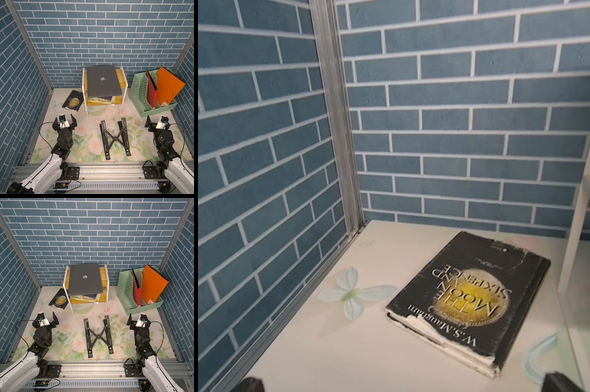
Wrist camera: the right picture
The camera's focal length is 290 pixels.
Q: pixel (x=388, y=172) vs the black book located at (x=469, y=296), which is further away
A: pixel (x=388, y=172)
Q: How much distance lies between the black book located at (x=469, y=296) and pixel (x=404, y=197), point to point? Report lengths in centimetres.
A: 29 centimetres
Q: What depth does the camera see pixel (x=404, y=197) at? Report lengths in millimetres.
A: 627 millimetres
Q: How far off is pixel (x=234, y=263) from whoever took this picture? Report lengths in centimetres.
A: 39 centimetres
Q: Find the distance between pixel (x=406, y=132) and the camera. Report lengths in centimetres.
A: 57 centimetres
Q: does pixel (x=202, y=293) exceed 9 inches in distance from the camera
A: yep
